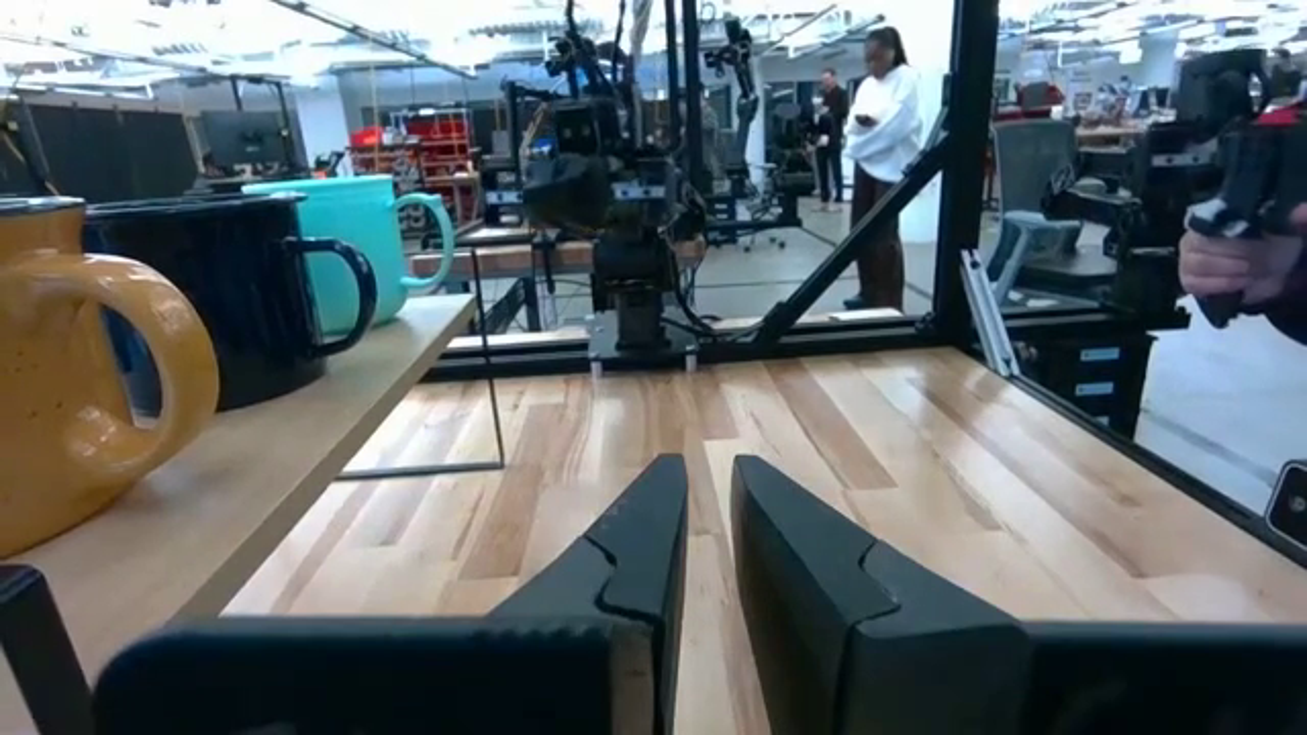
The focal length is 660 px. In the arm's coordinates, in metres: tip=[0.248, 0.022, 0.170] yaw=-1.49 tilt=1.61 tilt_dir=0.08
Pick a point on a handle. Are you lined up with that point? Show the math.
Handle: at (311, 243)
Spot straight below the gripper: below the image
Error right in the image ≈ -0.175 m
Error up in the image ≈ 0.217 m
Image right, in the arm's axes = (cos(yaw), sin(yaw)) = (cos(-1.49), sin(-1.49)) = (0.081, -0.997)
Image up, in the arm's axes = (-sin(yaw), cos(yaw)) = (0.997, 0.081)
Move = error right × image right + error up × image up = -0.175 × (0.081, -0.997) + 0.217 × (0.997, 0.081) = (0.202, 0.192) m
New position = tip + move = (0.248, 0.022) + (0.202, 0.192) = (0.450, 0.214) m
Length of the move = √(0.202² + 0.192²) = 0.279 m
Lined up (within 0.02 m)? 0.279 ≥ 0.02, so no
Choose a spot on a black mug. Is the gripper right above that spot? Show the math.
Black mug: at (219, 241)
Spot straight below the gripper: below the image
Error right in the image ≈ -0.196 m
Error up in the image ≈ 0.182 m
Image right, in the arm's axes = (cos(yaw), sin(yaw)) = (cos(-1.49), sin(-1.49)) = (0.081, -0.997)
Image up, in the arm's axes = (-sin(yaw), cos(yaw)) = (0.997, 0.081)
Move = error right × image right + error up × image up = -0.196 × (0.081, -0.997) + 0.182 × (0.997, 0.081) = (0.166, 0.210) m
New position = tip + move = (0.248, 0.022) + (0.166, 0.210) = (0.414, 0.232) m
Length of the move = √(0.166² + 0.210²) = 0.268 m
Lined up (within 0.02 m)? 0.268 ≥ 0.02, so no
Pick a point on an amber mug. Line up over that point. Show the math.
Amber mug: at (78, 452)
Spot straight below the gripper: below the image
Error right in the image ≈ -0.189 m
Error up in the image ≈ 0.083 m
Image right, in the arm's axes = (cos(yaw), sin(yaw)) = (cos(-1.49), sin(-1.49)) = (0.081, -0.997)
Image up, in the arm's axes = (-sin(yaw), cos(yaw)) = (0.997, 0.081)
Move = error right × image right + error up × image up = -0.189 × (0.081, -0.997) + 0.083 × (0.997, 0.081) = (0.067, 0.195) m
New position = tip + move = (0.248, 0.022) + (0.067, 0.195) = (0.315, 0.217) m
Length of the move = √(0.067² + 0.195²) = 0.206 m
Lined up before moving (within 0.02 m)? 0.206 ≥ 0.02, so no
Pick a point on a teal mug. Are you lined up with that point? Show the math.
Teal mug: at (348, 211)
Spot straight below the gripper: below the image
Error right in the image ≈ -0.197 m
Error up in the image ≈ 0.307 m
Image right, in the arm's axes = (cos(yaw), sin(yaw)) = (cos(-1.49), sin(-1.49)) = (0.081, -0.997)
Image up, in the arm's axes = (-sin(yaw), cos(yaw)) = (0.997, 0.081)
Move = error right × image right + error up × image up = -0.197 × (0.081, -0.997) + 0.307 × (0.997, 0.081) = (0.290, 0.221) m
New position = tip + move = (0.248, 0.022) + (0.290, 0.221) = (0.538, 0.243) m
Length of the move = √(0.290² + 0.221²) = 0.365 m
Lined up (within 0.02 m)? 0.365 ≥ 0.02, so no
